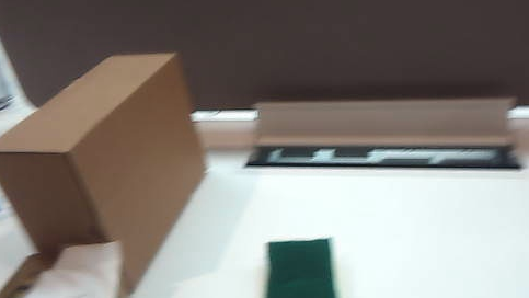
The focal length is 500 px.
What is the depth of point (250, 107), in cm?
80.1
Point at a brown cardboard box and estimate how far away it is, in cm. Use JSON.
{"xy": [104, 164], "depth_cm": 46.8}
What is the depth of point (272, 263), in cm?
49.5
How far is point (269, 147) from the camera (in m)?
0.75
